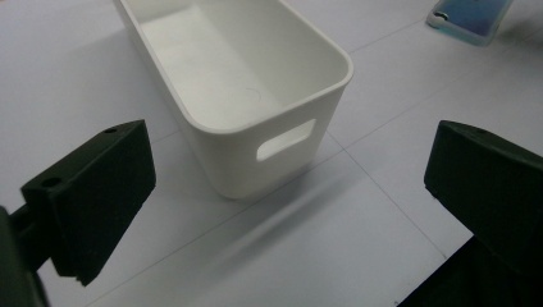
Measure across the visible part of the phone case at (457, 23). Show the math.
True size ~ 8.9 cm
Opposite edges: (428, 23), (498, 23)
Size in the image = 498 - 428 = 70 px
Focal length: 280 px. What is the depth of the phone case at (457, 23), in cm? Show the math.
Depth = focal length * true size / size in the image = 280 * 8.9 / 70 = 35.6 cm
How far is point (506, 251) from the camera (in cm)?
6.5
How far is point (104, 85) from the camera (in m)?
0.27
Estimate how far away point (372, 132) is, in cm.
24.9
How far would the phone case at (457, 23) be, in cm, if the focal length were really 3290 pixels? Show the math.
Depth = focal length * true size / size in the image = 3290 * 8.9 / 70 = 418.3 cm
